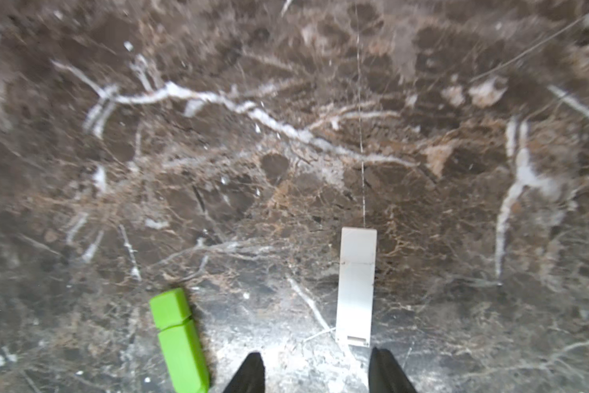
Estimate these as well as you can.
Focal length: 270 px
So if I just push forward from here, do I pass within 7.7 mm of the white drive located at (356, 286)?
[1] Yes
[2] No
2
